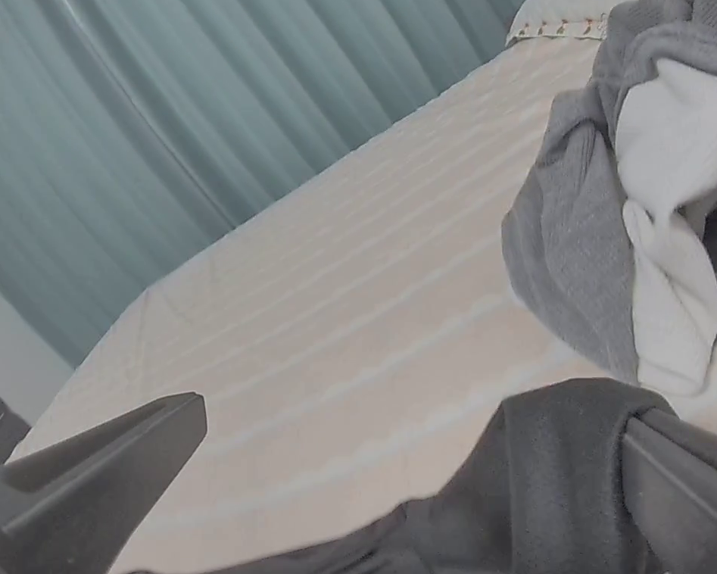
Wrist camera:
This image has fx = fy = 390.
Quick one: depth of pixel (125, 442)? No need to be exact. Reply in plain English.
It's 7 centimetres away.

Tell me which of pixel (626, 324) and pixel (161, 251) is more distant from the lens. Reply in plain English.
Pixel (161, 251), I'd say.

In this picture, how far from the camera is pixel (433, 97)? No need to be exact. Reply in plain English.
Close to 130 centimetres.

Between pixel (626, 324) and pixel (125, 442), how far is it? No need to be exact. Reply in plain English.
roughly 20 centimetres

Distance from camera to pixel (204, 209) minus distance to pixel (319, 219): what is it? No need to be exact. Reply in plain English.
Depth difference is 82 centimetres.

Measure pixel (161, 251) to pixel (204, 209), straight line. No need to be exact. Reply in plain English.
Somewhere around 35 centimetres.

What depth would a depth sensor at the camera report for pixel (576, 350)? No need to be exact. Reply in plain English.
21 centimetres or so.

